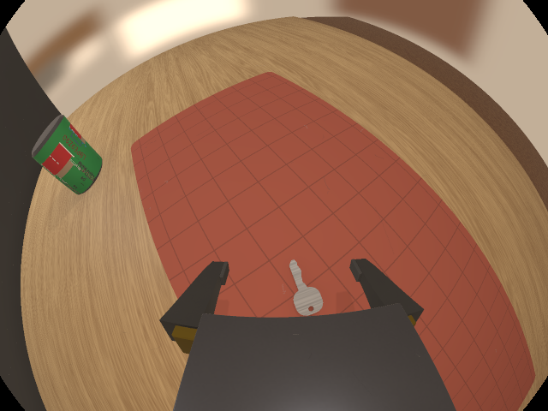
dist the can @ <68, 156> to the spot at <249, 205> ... 26 centimeters
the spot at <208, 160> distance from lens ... 20 centimeters
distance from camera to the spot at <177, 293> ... 14 centimeters
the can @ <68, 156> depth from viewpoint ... 16 centimeters
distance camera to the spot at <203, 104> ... 26 centimeters
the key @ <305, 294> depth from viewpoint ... 13 centimeters
